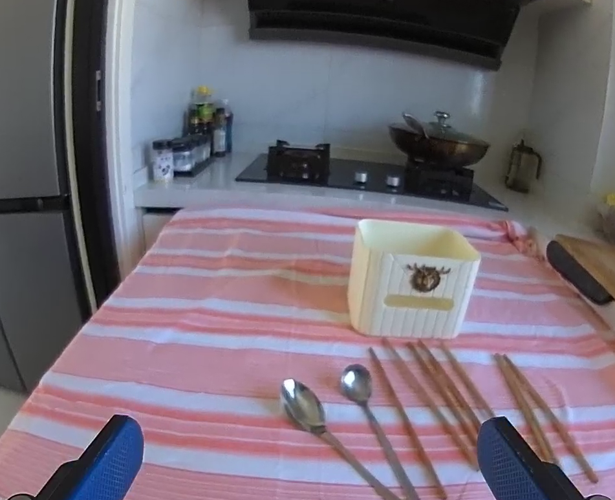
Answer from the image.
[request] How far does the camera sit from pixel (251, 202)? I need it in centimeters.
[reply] 94.5 centimeters
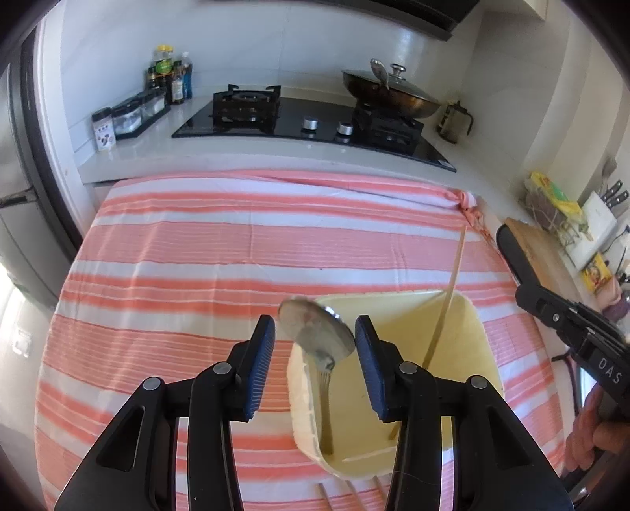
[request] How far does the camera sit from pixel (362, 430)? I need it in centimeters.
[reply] 21.2 centimeters
